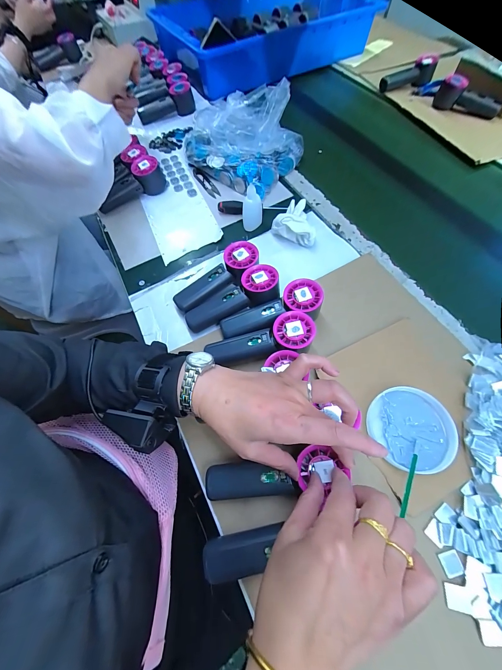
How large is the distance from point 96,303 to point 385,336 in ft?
2.290

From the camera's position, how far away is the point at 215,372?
267 millimetres

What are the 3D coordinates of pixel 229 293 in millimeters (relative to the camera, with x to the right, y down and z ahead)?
(-34, -64, 403)

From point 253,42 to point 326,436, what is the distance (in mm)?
1017

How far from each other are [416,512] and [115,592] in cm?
30.8

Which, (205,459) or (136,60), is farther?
(136,60)

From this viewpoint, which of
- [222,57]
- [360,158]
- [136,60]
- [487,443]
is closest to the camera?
[487,443]

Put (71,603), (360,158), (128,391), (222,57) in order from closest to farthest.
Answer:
(71,603)
(128,391)
(360,158)
(222,57)

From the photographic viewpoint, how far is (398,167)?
59.3 centimetres

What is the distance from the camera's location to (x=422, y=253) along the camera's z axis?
601 mm

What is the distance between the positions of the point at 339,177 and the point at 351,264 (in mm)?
340

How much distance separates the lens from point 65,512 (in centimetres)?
16.9

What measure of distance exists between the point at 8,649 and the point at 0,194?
1.820 feet

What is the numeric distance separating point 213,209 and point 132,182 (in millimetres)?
182

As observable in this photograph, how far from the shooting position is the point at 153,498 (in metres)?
0.320

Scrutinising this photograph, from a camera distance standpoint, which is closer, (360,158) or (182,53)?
(360,158)

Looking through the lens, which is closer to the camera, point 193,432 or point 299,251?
point 193,432

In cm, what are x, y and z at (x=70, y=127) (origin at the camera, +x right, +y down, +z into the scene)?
(-24.3, -27.9, 34.9)

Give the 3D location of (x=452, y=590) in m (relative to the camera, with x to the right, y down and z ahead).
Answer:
(0.206, 0.261, 0.266)

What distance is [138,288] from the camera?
469 millimetres

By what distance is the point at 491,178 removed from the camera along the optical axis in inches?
23.23

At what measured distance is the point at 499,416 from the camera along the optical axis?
31.9cm

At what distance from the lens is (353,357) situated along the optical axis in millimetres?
385
